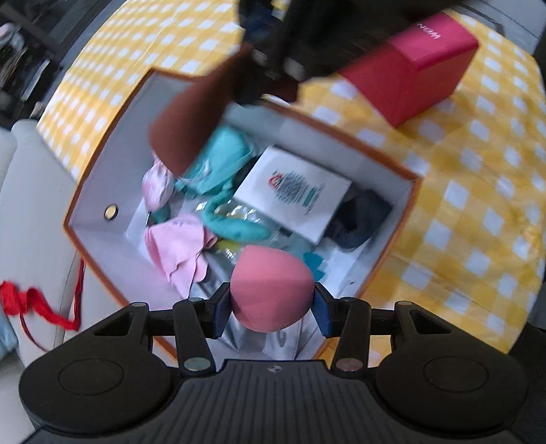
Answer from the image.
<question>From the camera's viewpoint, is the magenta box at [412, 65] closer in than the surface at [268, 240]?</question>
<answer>yes</answer>
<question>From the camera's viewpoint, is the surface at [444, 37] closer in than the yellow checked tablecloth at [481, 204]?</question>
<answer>yes</answer>
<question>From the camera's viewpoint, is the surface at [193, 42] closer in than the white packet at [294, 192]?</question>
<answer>no</answer>
